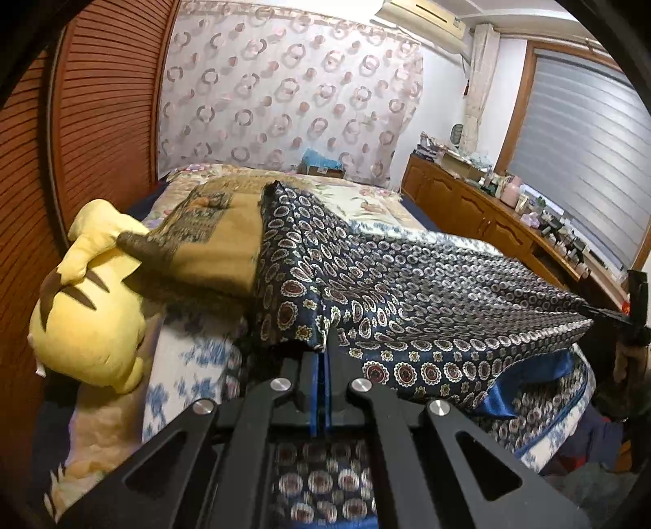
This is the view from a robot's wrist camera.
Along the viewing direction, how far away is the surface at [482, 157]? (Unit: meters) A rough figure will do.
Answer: 1.7 m
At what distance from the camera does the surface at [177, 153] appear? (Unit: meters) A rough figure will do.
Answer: 1.7 m
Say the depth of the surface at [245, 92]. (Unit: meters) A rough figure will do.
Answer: 1.5 m
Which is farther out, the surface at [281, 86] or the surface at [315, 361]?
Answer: the surface at [281, 86]
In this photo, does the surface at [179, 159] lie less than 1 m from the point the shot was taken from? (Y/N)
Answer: N
